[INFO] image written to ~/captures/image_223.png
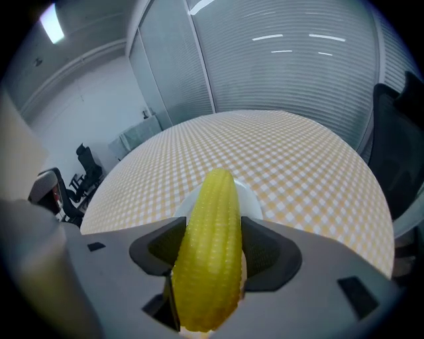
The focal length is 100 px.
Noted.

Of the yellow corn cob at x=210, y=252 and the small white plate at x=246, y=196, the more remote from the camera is the small white plate.
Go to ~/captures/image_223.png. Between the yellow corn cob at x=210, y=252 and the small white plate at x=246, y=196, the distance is 9.4 cm.
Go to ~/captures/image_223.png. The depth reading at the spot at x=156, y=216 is 15.9 cm.
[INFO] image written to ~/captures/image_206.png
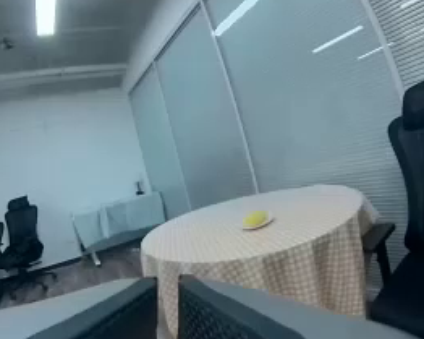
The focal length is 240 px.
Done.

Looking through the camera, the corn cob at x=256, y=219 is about 92.4 cm away.
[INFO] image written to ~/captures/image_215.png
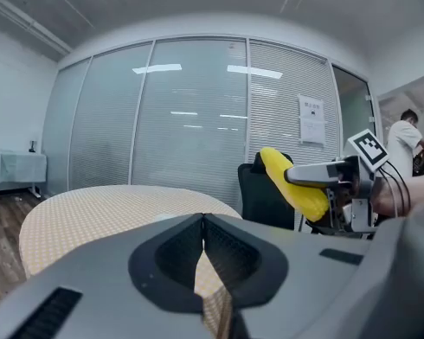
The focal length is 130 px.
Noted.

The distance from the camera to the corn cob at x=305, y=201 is 18.0 cm.
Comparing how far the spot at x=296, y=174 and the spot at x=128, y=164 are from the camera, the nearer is the spot at x=296, y=174.
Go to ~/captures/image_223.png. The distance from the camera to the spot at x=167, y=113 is 148.1 cm.
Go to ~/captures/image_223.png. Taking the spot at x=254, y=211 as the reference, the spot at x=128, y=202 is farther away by 7.7 cm.
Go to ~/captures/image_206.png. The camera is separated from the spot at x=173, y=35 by 227.4 cm.
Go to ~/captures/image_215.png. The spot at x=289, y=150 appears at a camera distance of 113.6 cm.
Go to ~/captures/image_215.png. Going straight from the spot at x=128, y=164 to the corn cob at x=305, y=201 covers 137.0 cm.
